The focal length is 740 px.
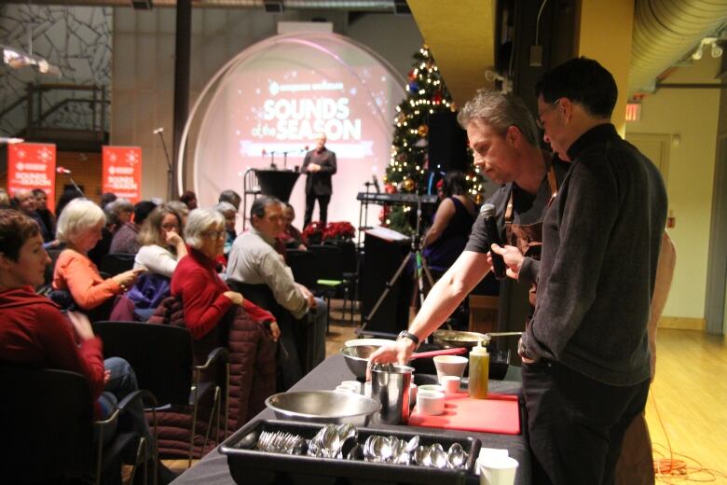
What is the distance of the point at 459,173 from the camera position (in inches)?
244

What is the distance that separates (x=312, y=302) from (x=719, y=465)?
8.49 feet

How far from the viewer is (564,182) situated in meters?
1.67

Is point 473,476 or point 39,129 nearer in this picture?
point 473,476

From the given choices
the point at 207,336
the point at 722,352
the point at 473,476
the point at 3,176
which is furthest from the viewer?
the point at 3,176

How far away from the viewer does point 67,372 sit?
2.23 meters

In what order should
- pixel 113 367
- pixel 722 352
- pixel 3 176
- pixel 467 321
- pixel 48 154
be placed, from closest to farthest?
pixel 113 367 < pixel 467 321 < pixel 722 352 < pixel 48 154 < pixel 3 176

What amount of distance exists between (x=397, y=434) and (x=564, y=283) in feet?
1.69

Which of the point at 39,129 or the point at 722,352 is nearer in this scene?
the point at 722,352

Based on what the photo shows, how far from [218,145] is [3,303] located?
37.1 feet

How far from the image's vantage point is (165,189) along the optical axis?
560 inches

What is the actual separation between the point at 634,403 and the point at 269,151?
11.7 m

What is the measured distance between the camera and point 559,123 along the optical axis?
1746mm

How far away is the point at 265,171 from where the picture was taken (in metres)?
9.73

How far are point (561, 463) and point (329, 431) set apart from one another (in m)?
0.59

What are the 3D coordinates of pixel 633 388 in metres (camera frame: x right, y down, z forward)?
(0.61, 0.33, 1.67)

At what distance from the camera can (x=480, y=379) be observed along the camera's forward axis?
1933 millimetres

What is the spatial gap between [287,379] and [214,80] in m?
9.89

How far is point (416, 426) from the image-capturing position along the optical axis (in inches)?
65.7

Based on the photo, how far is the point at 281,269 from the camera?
4434 mm

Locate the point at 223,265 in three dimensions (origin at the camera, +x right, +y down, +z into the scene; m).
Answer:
(-1.08, 0.18, 5.64)

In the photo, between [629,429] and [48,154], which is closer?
[629,429]

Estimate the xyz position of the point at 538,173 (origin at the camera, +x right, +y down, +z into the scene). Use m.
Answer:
(0.52, -0.21, 2.21)
